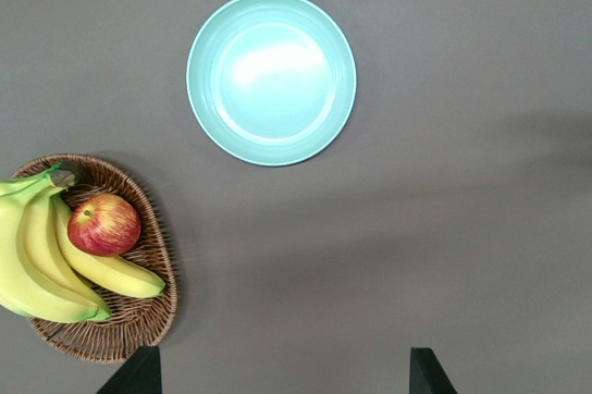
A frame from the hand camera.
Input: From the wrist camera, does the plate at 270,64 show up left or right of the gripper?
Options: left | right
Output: left
